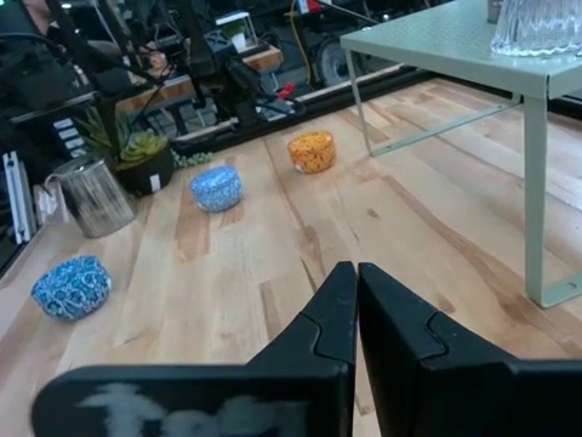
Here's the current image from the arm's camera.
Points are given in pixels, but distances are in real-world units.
1. How far from the spot at x=262, y=293 is the spot at x=412, y=382?
~28.6 centimeters
2. how far away is the spot at x=439, y=342 from the camera in this shot
~6.2 centimeters
3. Estimate how far from the lens the spot at x=146, y=169 is.
~60.7 centimeters
4. If you stretched a string from the spot at x=60, y=352 straight to the spot at x=146, y=169, how long would it be?
~31.3 centimeters
5. If you measured straight from the spot at x=494, y=43 to the spot at x=331, y=177 with a ruler, what would you get?
~28.4 centimeters
6. Tell me how far into the scene the spot at x=494, y=43 sits, measured from the camera.
~22.2 centimeters
7. What's the additional depth of the spot at x=60, y=352 compared with the spot at x=412, y=382?
~29.6 centimeters
8. How far does the camera sit from the spot at x=262, y=293?
~34.2 centimeters
